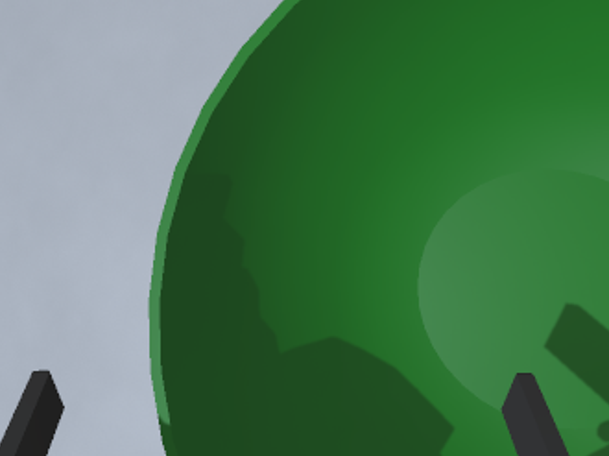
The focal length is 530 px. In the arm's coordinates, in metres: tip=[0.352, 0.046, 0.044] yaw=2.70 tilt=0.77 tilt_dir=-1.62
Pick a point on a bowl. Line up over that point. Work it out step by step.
Bowl: pixel (482, 213)
Spot straight below the gripper: (331, 347)
Offset right in the picture: about 0.045 m
Offset up in the picture: about 0.040 m
Picture right, in the arm's axes = (cos(yaw), sin(yaw)) = (cos(2.70), sin(2.70)) = (-0.904, 0.427)
Picture up, in the arm's axes = (-sin(yaw), cos(yaw)) = (-0.427, -0.904)
Move = offset right * picture right + offset up * picture up = 0.045 * (-0.904, 0.427) + 0.040 * (-0.427, -0.904) = (-0.058, -0.017) m
New position = tip + move = (0.352, 0.046) + (-0.058, -0.017) = (0.294, 0.029) m
Length of the move = sqrt((-0.058)^2 + (-0.017)^2) = 0.060 m
Lined up before moving (within 0.02 m)? 0.060 >= 0.02, so no
